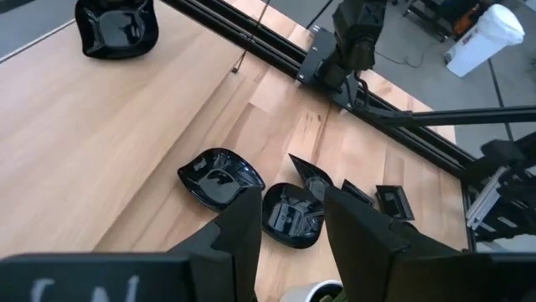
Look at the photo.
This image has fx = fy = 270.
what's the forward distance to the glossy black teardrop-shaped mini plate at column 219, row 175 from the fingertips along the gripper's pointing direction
8.5 in.
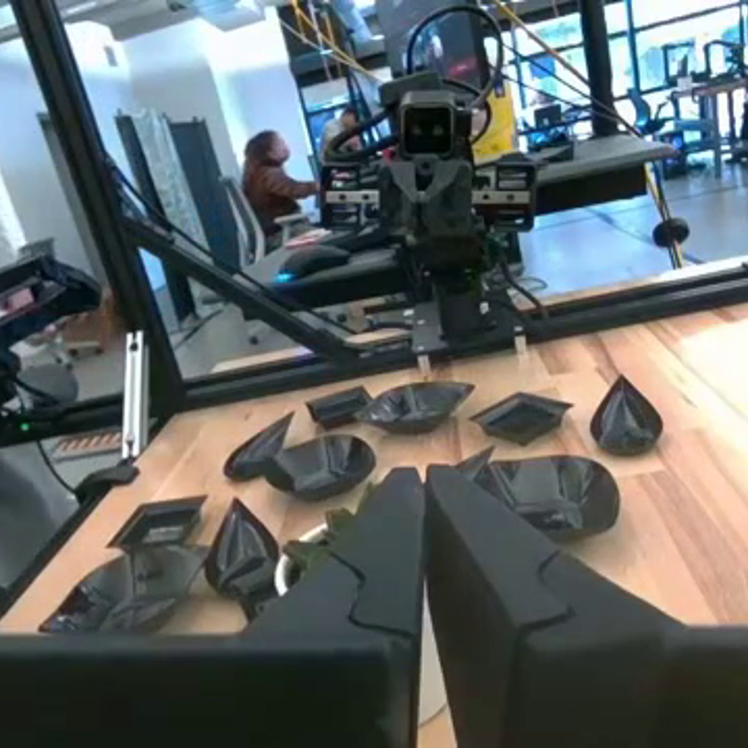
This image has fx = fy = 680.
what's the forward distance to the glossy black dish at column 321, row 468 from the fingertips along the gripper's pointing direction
14.8 in.
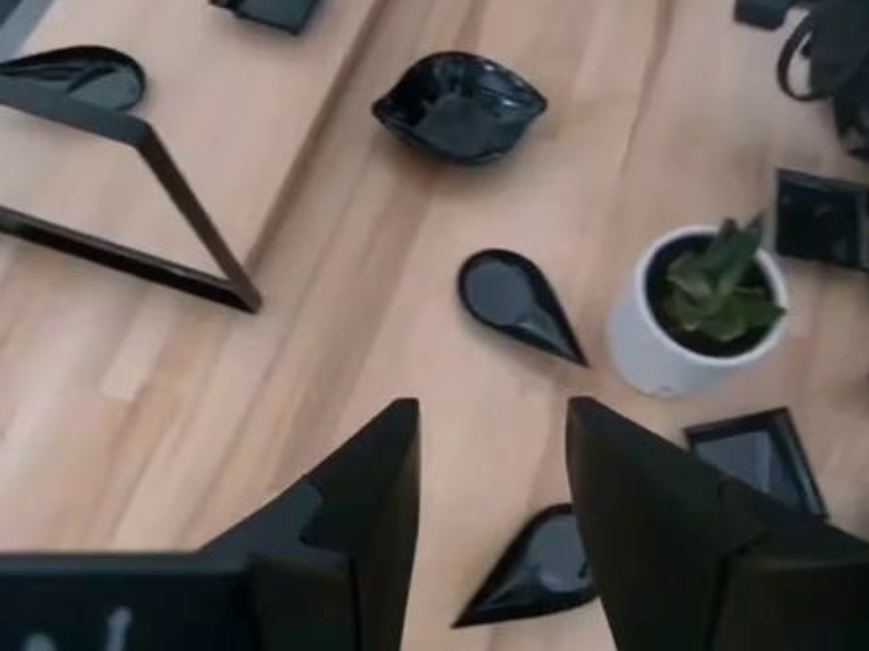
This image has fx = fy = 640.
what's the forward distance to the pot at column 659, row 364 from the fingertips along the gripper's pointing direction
8.1 in.
